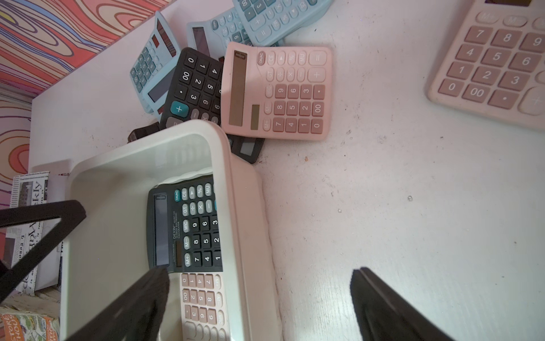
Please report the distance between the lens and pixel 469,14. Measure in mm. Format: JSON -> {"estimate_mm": 204}
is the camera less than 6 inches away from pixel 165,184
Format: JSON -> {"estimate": false}
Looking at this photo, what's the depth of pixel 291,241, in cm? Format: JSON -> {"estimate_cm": 26.5}
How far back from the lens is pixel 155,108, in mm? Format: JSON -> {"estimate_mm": 358}
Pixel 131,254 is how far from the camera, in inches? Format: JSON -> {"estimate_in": 10.3}
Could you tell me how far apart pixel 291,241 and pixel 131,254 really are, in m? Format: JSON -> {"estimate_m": 0.221}
